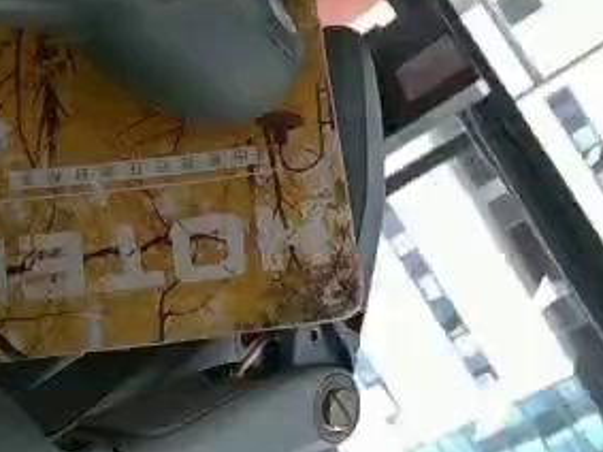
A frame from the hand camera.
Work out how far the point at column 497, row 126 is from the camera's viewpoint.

11.2 feet

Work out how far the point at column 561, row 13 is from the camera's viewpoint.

12.5 feet

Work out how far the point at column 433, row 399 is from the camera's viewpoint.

13.7 feet

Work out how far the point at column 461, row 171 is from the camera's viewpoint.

12.6 feet

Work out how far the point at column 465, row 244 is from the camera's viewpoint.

13.0 feet

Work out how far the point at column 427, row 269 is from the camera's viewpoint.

13.3 feet

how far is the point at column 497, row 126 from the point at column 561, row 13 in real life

2.4 feet

